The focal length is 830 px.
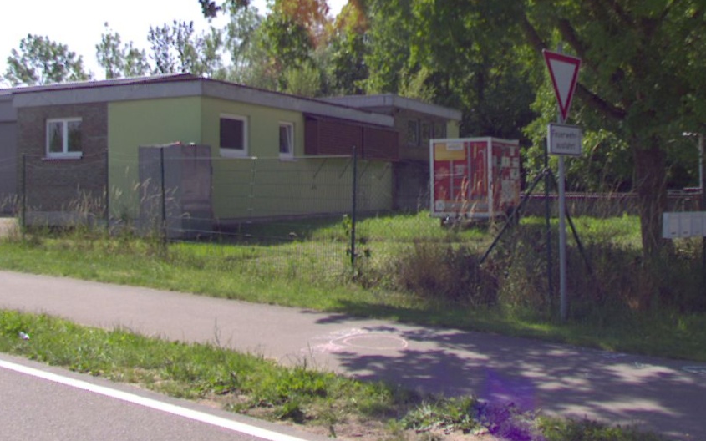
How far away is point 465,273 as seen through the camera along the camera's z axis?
10479 millimetres

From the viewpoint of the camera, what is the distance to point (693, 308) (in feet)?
36.1

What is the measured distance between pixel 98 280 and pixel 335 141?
1496 cm

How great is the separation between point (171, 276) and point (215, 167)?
9.12 m

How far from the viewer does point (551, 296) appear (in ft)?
31.4

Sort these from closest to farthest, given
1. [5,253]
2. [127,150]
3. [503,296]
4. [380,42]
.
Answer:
[503,296]
[5,253]
[127,150]
[380,42]

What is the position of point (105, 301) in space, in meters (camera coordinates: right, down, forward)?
(-3.06, 0.98, 10.23)

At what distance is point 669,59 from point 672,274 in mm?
2901

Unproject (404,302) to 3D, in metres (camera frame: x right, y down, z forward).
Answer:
(0.63, 0.99, 10.45)

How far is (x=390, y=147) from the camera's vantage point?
99.4 feet

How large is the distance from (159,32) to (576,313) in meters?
70.1

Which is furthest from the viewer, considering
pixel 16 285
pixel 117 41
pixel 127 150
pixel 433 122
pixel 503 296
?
pixel 117 41

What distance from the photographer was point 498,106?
46.8 m

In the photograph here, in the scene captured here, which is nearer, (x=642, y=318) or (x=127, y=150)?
(x=642, y=318)

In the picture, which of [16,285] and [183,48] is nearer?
[16,285]

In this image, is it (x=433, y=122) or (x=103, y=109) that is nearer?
(x=103, y=109)

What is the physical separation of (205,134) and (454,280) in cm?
1195

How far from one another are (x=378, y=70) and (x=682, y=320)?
1882 inches

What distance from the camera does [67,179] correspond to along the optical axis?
2271 centimetres

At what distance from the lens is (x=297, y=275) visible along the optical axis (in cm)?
1213

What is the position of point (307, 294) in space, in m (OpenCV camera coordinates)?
(-0.61, 0.93, 10.95)

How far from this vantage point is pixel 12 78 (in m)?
75.3

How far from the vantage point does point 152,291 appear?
1133cm
